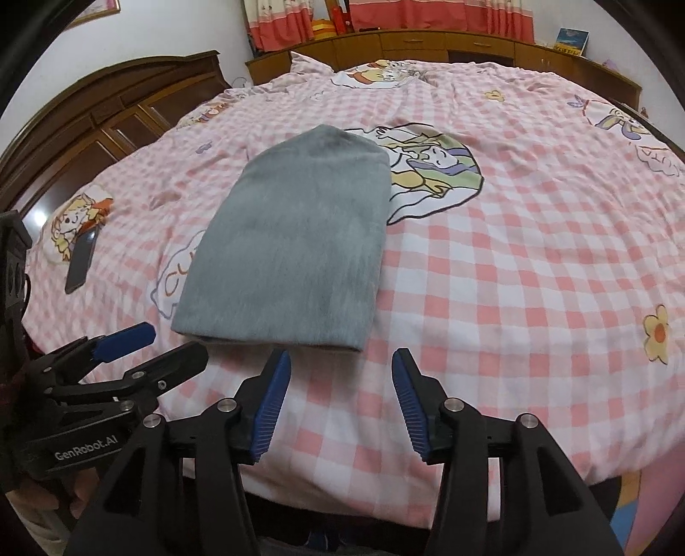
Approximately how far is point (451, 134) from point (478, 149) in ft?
0.150

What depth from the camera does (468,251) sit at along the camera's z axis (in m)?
0.187

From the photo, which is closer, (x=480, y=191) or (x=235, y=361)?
(x=235, y=361)

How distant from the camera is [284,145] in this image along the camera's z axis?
233 mm

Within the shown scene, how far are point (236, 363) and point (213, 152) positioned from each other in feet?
1.577

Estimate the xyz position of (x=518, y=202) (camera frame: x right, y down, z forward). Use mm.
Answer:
(183, -90, 221)

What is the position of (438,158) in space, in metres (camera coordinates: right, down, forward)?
(0.118, -0.160, 0.284)

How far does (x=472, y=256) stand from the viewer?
0.604 ft

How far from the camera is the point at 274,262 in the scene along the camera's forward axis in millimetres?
175

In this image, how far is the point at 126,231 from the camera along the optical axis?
358 millimetres

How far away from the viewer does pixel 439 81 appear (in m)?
0.460

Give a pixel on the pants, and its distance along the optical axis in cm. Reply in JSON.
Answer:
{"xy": [291, 239], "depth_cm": 18.3}

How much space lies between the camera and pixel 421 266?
185 millimetres

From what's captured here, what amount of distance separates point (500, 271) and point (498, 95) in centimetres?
53.0

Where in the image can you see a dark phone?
(81,265)

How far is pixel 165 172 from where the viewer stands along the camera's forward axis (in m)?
0.473

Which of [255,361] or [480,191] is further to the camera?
[480,191]

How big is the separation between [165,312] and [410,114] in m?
0.462

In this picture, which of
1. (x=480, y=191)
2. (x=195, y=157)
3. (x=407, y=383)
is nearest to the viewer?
(x=407, y=383)
